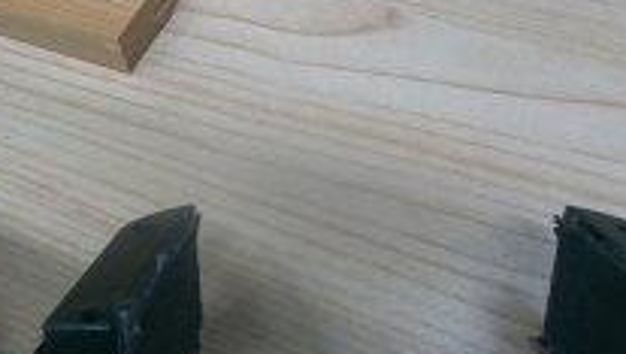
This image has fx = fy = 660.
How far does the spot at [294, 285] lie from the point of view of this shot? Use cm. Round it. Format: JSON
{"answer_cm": 11}
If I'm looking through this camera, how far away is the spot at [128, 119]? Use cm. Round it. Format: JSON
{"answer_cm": 13}
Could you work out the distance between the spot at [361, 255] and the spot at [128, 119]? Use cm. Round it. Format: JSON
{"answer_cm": 5}
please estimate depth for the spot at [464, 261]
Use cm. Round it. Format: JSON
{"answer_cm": 11}
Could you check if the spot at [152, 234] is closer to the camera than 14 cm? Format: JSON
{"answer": true}
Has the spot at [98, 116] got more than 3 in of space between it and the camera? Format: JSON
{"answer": true}
